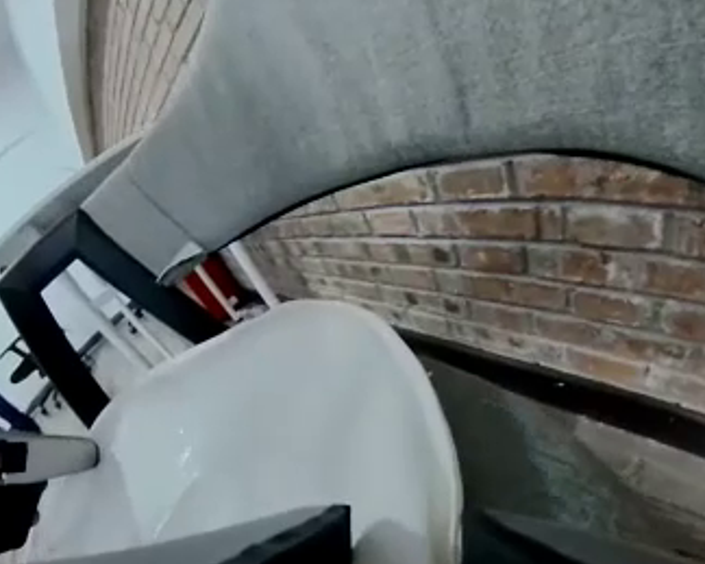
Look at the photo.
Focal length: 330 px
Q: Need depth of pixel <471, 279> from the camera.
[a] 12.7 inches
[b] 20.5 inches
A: [b] 20.5 inches
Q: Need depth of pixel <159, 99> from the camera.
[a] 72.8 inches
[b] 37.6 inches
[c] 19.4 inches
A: [b] 37.6 inches
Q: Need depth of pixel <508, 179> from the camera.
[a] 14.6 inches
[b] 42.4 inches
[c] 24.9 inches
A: [a] 14.6 inches
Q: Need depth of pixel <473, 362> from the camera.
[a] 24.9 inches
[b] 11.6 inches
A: [a] 24.9 inches
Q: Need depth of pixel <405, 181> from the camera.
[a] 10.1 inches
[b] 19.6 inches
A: [b] 19.6 inches
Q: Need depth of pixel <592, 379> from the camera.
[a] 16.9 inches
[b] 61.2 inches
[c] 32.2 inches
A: [a] 16.9 inches
